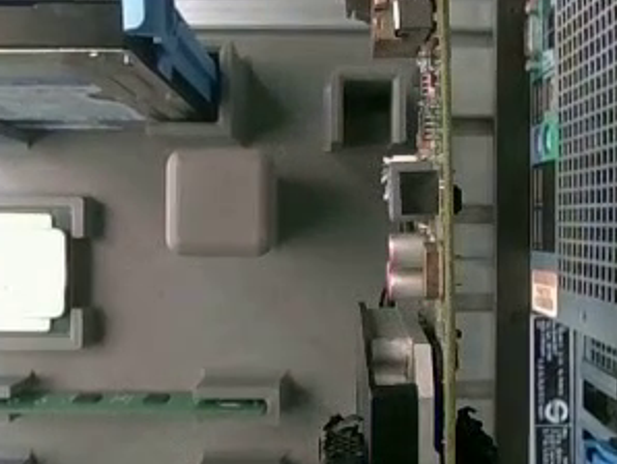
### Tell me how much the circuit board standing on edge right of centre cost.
I can't tell what that circuit board cost from the photo.

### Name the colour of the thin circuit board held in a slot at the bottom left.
The thin circuit board at the bottom left is green.

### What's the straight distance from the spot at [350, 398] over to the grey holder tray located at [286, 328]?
approximately 42 millimeters

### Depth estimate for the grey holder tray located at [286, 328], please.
approximately 365 millimeters

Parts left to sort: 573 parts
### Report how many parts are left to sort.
There are 573 parts left to sort.

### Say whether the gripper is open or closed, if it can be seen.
No gripper is visible

